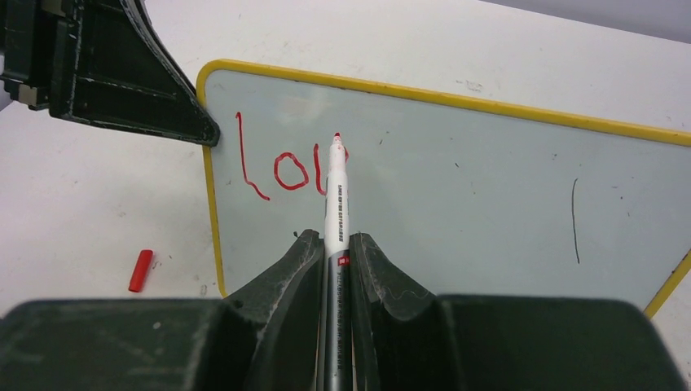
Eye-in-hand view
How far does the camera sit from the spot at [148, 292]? Depth: 348 millimetres.
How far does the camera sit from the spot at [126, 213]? Depth: 395 millimetres.
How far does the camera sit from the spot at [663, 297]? Depth: 201 millimetres.
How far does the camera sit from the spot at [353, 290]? Depth: 109 millimetres.
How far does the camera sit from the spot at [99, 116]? Depth: 194 millimetres.
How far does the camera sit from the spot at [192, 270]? Depth: 357 millimetres.
